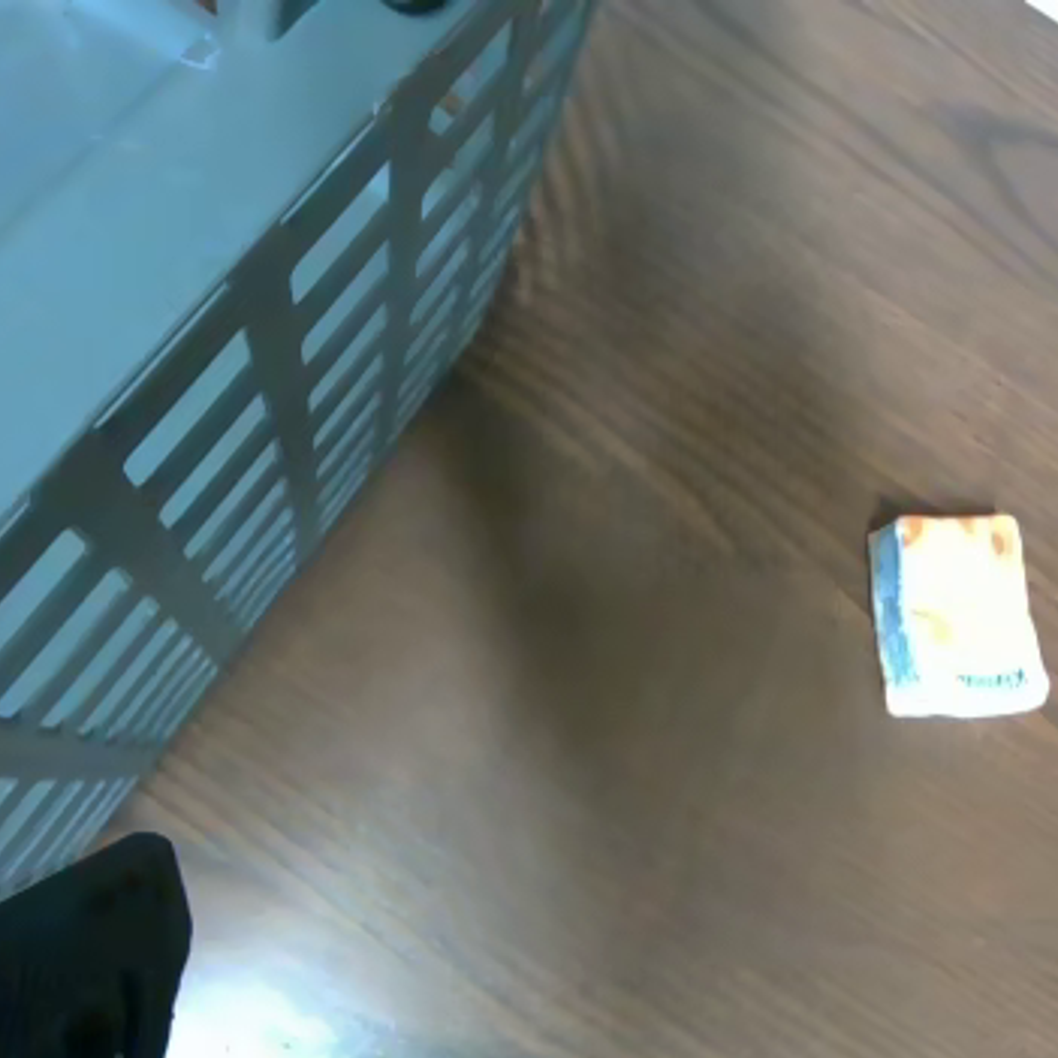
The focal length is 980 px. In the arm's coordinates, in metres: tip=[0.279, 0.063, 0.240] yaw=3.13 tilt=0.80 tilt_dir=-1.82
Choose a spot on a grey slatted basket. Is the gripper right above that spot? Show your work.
Grey slatted basket: at (239, 411)
Going straight down, the gripper lands at: (463, 872)
Offset right in the image ≈ -0.055 m
Offset up in the image ≈ 0.075 m
Image right, in the arm's axes = (cos(yaw), sin(yaw)) = (cos(3.13), sin(3.13)) = (-1.000, 0.012)
Image up, in the arm's axes = (-sin(yaw), cos(yaw)) = (-0.012, -1.000)
Move = offset right × image right + offset up × image up = -0.055 × (-1.000, 0.012) + 0.075 × (-0.012, -1.000) = (0.054, -0.076) m
Goal = tip + move = (0.279, 0.063) + (0.054, -0.076) = (0.333, -0.013) m
Length of the move = √(0.054² + (-0.076)²) = 0.093 m
Lined up (within 0.02 m)? 0.093 ≥ 0.02, so no
